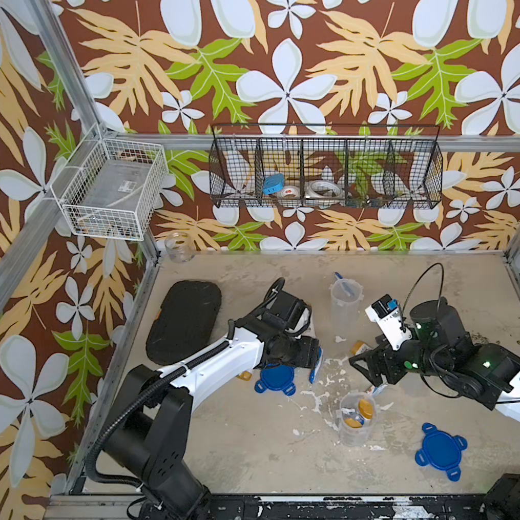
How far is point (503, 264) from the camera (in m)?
1.223
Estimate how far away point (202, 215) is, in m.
1.165
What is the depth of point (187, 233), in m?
1.208
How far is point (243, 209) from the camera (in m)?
1.144
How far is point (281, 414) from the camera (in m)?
0.904
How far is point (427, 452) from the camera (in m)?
0.832
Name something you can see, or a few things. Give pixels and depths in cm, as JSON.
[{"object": "blue lid", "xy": [442, 450], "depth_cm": 84.0}, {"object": "glass jar corner", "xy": [181, 246], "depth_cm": 124.7}]
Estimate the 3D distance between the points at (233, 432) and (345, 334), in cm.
38.3
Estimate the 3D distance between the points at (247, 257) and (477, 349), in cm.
82.3
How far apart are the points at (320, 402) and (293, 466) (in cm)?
15.7
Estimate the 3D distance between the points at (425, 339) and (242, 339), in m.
0.290
